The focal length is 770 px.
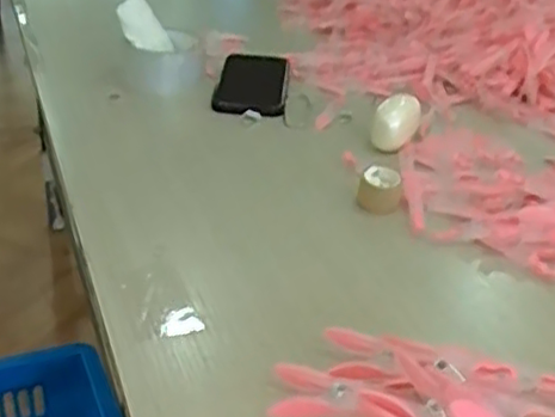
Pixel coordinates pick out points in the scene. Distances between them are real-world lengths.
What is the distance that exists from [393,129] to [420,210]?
4.75 inches

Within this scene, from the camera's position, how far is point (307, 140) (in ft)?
2.45

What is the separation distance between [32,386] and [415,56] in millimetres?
577

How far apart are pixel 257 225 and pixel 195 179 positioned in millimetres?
72

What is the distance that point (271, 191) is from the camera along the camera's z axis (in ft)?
2.42

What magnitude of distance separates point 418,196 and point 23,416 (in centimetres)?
54.9

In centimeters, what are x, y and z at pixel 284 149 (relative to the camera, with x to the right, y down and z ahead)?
(0.7, -5.6, 74.2)

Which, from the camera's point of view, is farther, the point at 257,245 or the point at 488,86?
the point at 488,86

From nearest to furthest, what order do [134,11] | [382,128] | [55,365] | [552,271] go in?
[552,271] → [382,128] → [134,11] → [55,365]

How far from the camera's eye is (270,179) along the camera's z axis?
738 millimetres

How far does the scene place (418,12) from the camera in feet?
3.24

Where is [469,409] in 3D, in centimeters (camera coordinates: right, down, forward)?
(9.2, 9.6, 37.1)

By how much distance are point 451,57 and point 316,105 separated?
19.8 centimetres

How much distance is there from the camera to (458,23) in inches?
37.38

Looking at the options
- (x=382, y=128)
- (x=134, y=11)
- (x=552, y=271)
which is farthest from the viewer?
(x=134, y=11)

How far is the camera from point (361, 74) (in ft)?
2.88

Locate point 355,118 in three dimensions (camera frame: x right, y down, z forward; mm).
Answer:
(76, -88, 758)

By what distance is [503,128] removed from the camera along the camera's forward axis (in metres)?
0.80

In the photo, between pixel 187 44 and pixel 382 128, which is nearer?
pixel 382 128

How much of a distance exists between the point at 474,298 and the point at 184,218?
273mm

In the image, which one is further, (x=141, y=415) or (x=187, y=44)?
(x=187, y=44)

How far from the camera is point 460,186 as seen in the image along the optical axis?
0.63 metres

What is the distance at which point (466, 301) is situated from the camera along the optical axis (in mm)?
563
